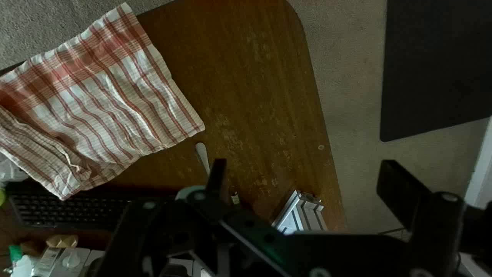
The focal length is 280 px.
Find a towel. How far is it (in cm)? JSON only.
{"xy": [103, 92], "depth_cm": 53.6}
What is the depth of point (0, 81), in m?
0.517
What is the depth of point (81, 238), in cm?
76.6
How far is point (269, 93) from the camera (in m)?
0.609
